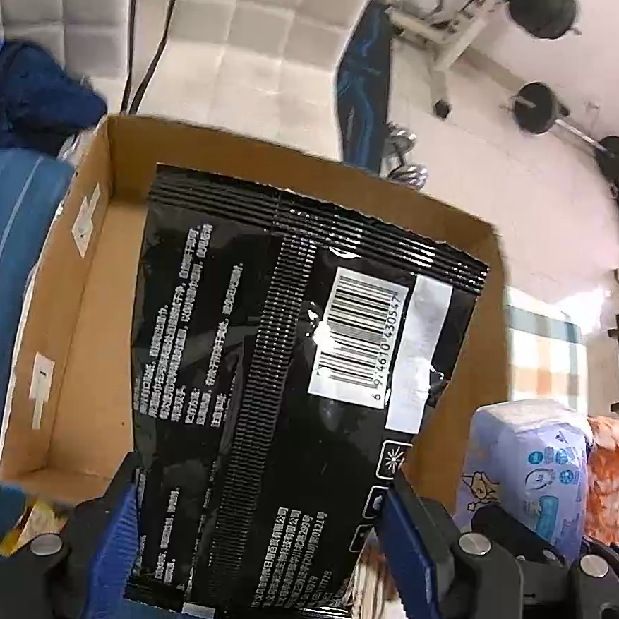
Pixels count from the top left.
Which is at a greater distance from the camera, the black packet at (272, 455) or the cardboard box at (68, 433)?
cardboard box
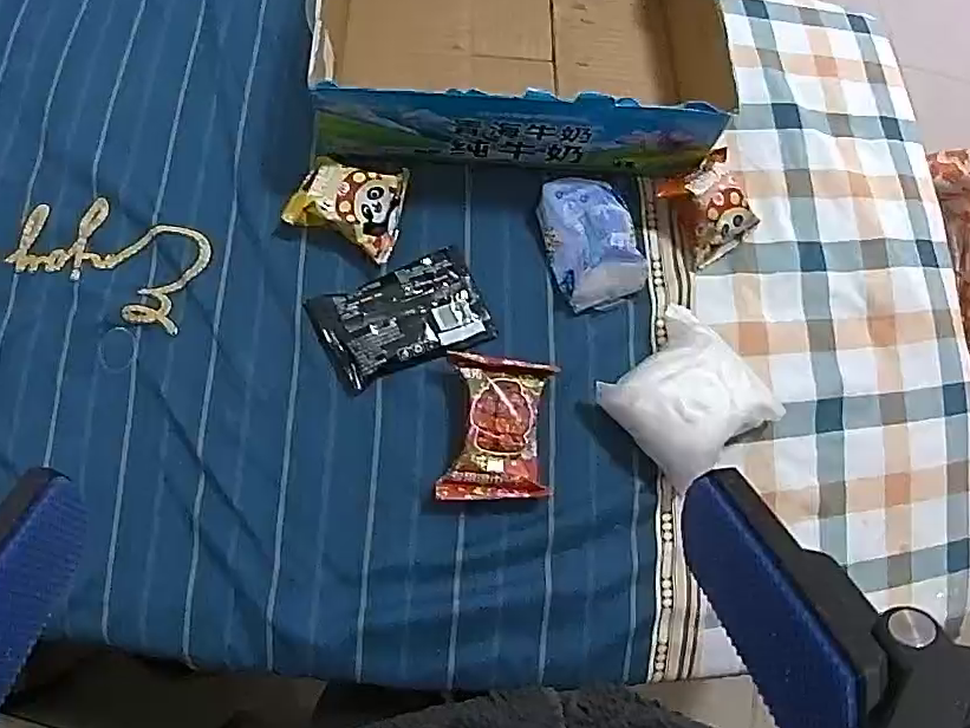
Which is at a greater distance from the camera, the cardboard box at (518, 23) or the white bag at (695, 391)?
cardboard box
